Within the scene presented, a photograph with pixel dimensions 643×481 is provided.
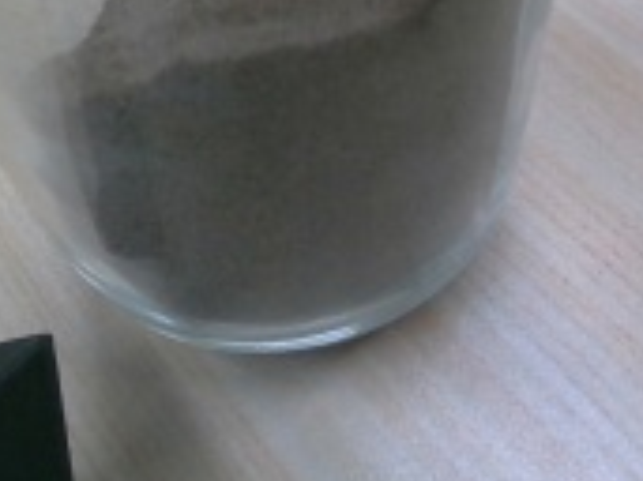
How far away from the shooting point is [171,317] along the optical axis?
0.254 ft

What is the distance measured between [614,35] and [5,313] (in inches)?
3.11

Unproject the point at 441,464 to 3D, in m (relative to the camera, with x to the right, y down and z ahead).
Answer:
(0.011, 0.021, 0.075)

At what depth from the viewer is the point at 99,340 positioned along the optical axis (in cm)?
8.5

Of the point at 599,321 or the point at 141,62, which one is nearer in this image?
the point at 141,62

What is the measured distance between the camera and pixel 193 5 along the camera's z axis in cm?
4.9

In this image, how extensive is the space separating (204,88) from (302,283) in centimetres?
2.3

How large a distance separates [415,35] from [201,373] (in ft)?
0.141

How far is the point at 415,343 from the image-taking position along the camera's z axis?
8.2cm

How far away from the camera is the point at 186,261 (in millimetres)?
68

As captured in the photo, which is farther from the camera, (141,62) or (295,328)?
(295,328)

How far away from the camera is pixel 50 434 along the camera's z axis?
6.5cm

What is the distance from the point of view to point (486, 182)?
0.075 meters

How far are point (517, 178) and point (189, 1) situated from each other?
0.053 metres

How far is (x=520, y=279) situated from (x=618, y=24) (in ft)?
0.133

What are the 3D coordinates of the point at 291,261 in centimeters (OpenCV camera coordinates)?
(-0.2, 0.2, 6.8)

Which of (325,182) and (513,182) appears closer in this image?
(325,182)

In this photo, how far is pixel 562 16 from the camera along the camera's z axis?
0.105m

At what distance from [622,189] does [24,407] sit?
65 mm

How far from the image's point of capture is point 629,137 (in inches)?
3.69

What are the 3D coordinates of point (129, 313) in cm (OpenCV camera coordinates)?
(-2.0, 0.8, 8.6)
